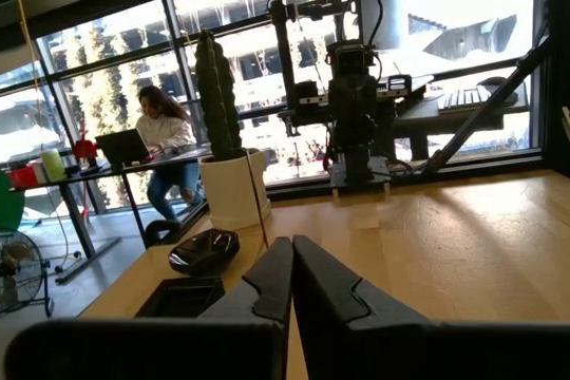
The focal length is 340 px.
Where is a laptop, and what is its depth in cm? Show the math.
Pixel: (122, 146)
Edges: (120, 132), (128, 165)
Apparent span = √((128 − 120)² + (165 − 132)²) = 34 px
Actual span ≈ 20.7 cm
Depth = focal length × actual span ÷ apparent span = 340 × 20.7 ÷ 34 = 207.0 cm
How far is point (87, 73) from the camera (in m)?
3.296
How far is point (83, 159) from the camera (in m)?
2.568
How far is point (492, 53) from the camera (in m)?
2.628
